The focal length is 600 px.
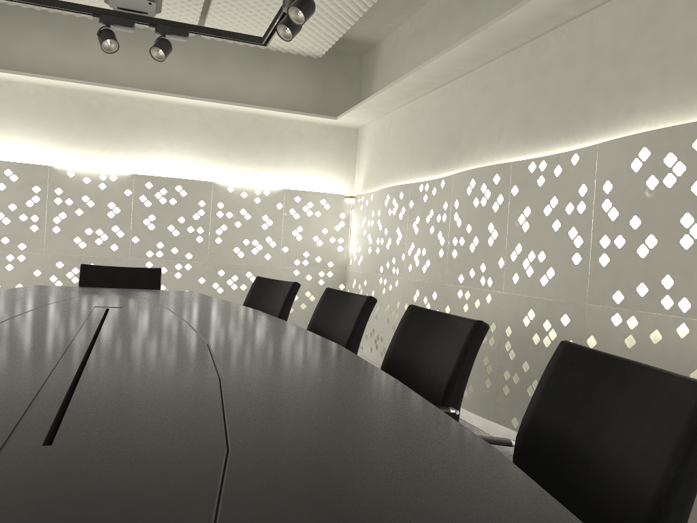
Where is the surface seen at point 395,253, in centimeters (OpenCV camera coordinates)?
(33, -6, 432)

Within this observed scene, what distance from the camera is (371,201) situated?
4836 mm

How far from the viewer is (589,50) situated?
2617mm

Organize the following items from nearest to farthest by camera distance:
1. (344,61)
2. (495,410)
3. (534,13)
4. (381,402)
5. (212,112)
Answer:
(381,402), (534,13), (495,410), (212,112), (344,61)

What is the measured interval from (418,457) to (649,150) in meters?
1.86

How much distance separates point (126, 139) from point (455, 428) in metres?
4.50

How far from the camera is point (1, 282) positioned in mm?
4392

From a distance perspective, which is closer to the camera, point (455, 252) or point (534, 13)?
point (534, 13)

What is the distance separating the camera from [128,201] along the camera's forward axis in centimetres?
465

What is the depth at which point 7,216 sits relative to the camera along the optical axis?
4389 millimetres

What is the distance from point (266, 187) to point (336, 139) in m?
0.80

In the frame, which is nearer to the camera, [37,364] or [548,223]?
[37,364]

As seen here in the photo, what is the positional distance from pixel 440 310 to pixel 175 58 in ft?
9.86

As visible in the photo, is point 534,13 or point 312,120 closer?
point 534,13

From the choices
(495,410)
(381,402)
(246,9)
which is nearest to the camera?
(381,402)

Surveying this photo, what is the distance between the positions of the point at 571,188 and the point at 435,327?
124cm

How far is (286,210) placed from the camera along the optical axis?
16.6ft

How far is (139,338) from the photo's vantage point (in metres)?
1.50

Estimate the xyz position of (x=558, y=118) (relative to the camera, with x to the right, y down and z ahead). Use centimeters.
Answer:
(97, -66, 279)

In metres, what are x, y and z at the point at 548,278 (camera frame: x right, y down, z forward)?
(0.88, 0.08, 2.66)

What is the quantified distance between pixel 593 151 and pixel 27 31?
4.17 m

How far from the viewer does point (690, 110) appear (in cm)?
212

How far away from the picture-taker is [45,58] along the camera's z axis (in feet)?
15.0
